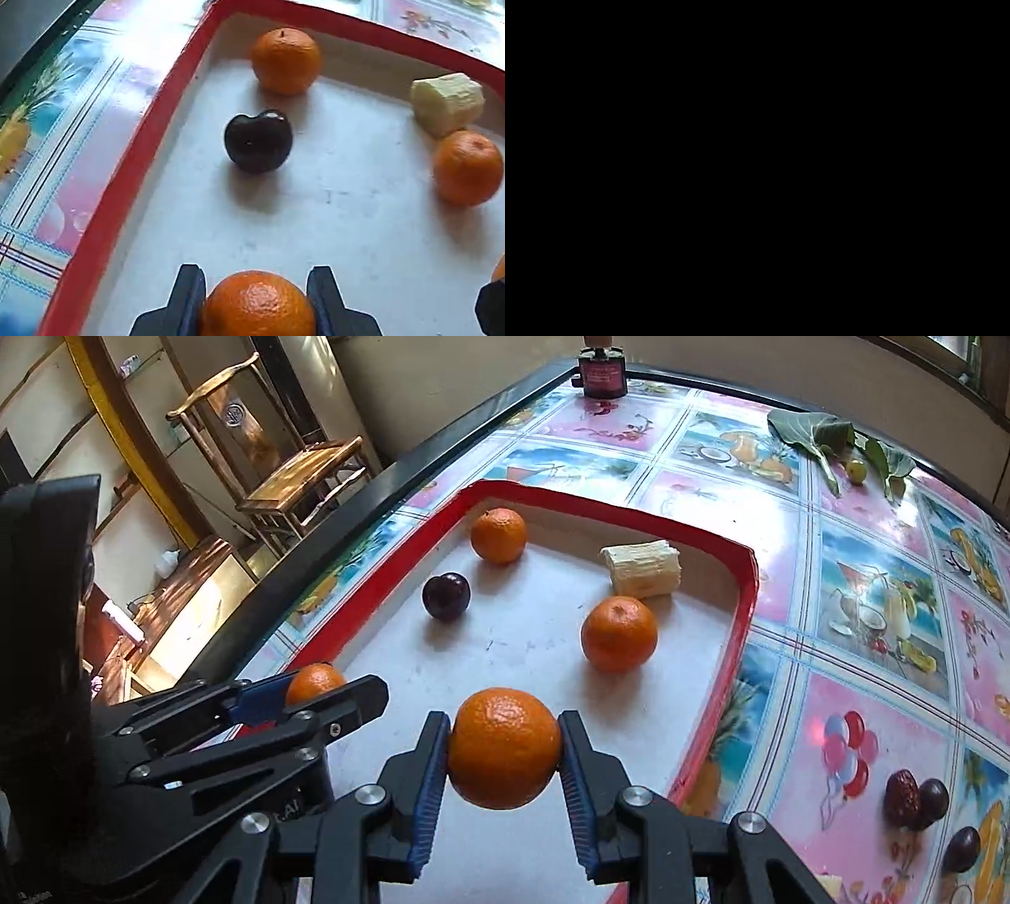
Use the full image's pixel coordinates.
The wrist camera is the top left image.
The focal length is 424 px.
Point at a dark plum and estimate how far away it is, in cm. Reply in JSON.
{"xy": [259, 140], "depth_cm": 17.8}
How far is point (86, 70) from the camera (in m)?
0.223
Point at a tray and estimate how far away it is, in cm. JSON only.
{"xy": [124, 178], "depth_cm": 15.7}
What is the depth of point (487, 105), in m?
0.238
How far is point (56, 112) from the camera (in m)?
0.204
